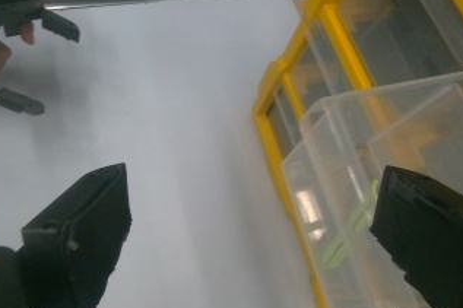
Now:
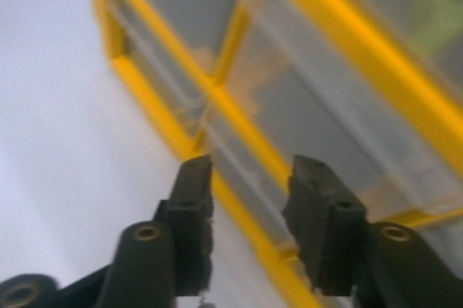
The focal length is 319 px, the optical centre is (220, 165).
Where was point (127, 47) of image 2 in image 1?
[269, 110]
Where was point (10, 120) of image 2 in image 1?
[180, 135]
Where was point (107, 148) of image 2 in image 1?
[233, 173]
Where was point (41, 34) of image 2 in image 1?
[212, 79]
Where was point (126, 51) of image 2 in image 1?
[267, 113]
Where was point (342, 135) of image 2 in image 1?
hidden
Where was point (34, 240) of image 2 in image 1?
[175, 218]
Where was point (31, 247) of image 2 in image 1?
[172, 221]
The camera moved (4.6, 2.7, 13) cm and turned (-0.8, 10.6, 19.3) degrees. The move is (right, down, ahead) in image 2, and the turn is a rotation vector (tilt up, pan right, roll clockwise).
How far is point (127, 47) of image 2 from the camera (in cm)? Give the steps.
In image 1: (269, 110)
Lens distortion: small
Corrected for the turn = (269, 110) rotated by (0.8, -10.6, -19.3) degrees = (189, 103)
Shift in x = 189 - 127 = 62 px
Pixels from centre = 189 - 220 = -31 px
Depth = (focal length * move right - pixels from centre * move ahead) / shift = (319 * 4.6 - (-31) * 13) / 62 = (1467.4 - (-403)) / 62 = 1870.4 / 62 = 30.2 cm
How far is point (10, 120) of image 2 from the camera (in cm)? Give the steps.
In image 1: (180, 135)
Lens distortion: small
Corrected for the turn = (180, 135) rotated by (0.8, -10.6, -19.3) degrees = (110, 155)
Shift in x = 110 - 10 = 100 px
Pixels from centre = 110 - 220 = -110 px
Depth = (focal length * move right - pixels from centre * move ahead) / shift = (319 * 4.6 - (-110) * 13) / 100 = (1467.4 - (-1430)) / 100 = 2897.4 / 100 = 29.0 cm
